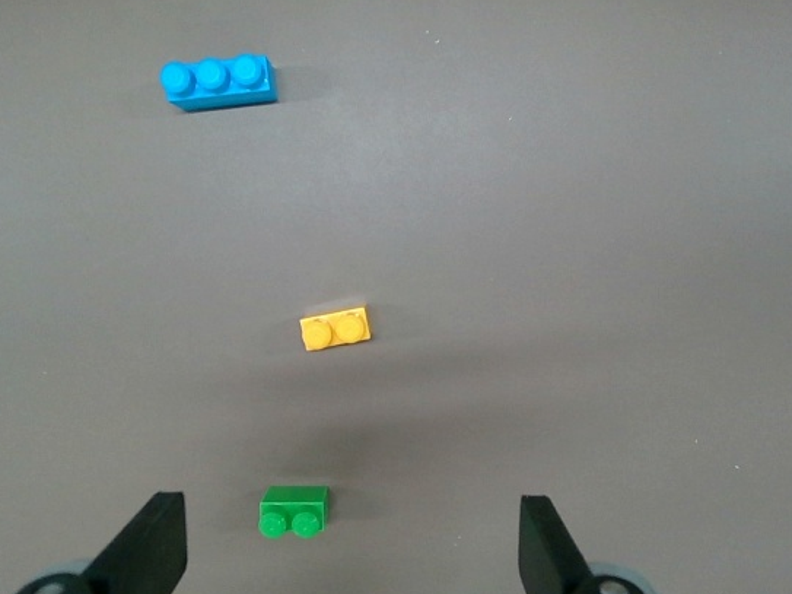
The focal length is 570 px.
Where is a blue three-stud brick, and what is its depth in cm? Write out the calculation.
Location: (209, 83)
Edges: (164, 88), (274, 76)
Span in pixels = sqrt((274 - 164)**2 + (88 - 76)**2) = 111 px
Physical span ~ 9.7 cm
Depth = focal length * physical span / span in pixels = 570 * 9.7 / 111 = 49.8 cm
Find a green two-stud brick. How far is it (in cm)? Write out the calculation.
Location: (296, 510)
Edges: (260, 512), (327, 512)
Span in pixels = 327 - 260 = 67 px
Physical span ~ 6.6 cm
Depth = focal length * physical span / span in pixels = 570 * 6.6 / 67 = 56.1 cm
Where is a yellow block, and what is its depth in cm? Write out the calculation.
Location: (343, 327)
Edges: (302, 336), (367, 322)
Span in pixels = sqrt((367 - 302)**2 + (336 - 322)**2) = 66 px
Physical span ~ 6.3 cm
Depth = focal length * physical span / span in pixels = 570 * 6.3 / 66 = 54.4 cm
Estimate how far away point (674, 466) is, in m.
0.594
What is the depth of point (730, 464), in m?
0.594
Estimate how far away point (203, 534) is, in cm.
60.1
